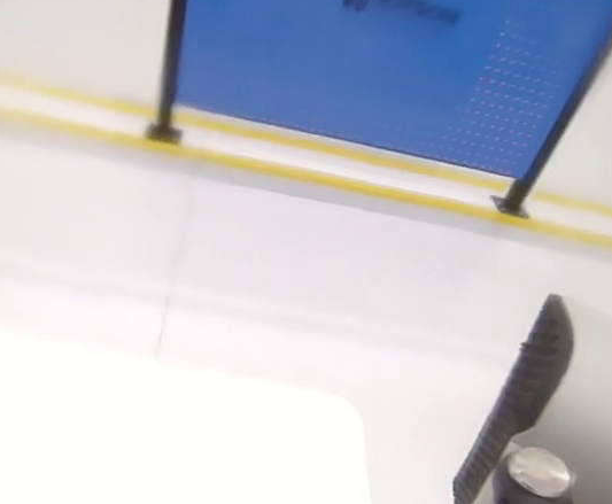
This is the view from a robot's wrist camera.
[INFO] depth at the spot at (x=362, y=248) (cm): 182.1
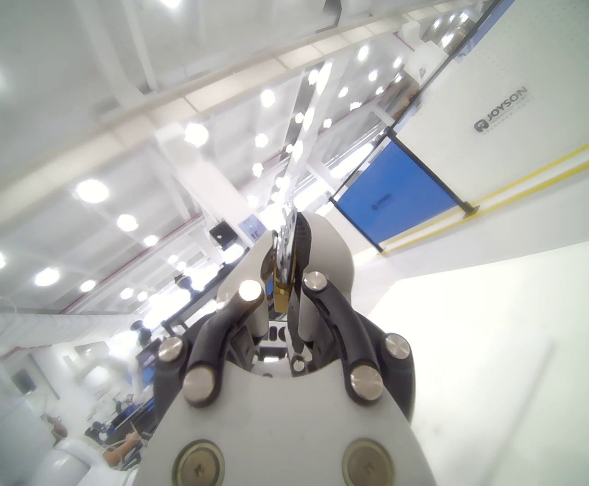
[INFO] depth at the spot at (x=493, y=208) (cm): 171.2
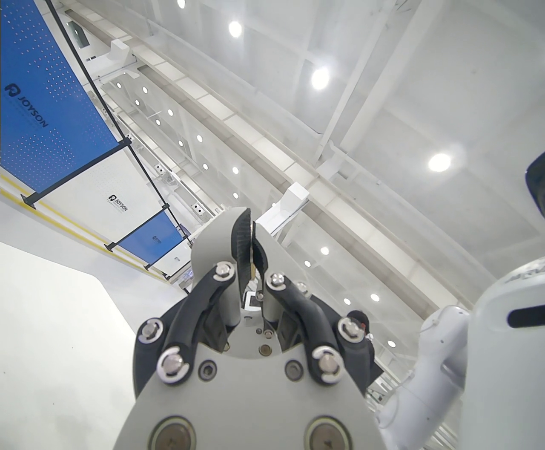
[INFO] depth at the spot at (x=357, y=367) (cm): 6.7
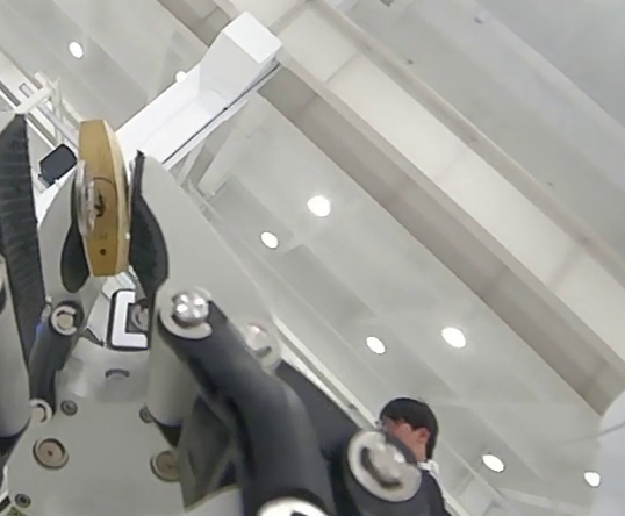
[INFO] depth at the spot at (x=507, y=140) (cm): 543.3
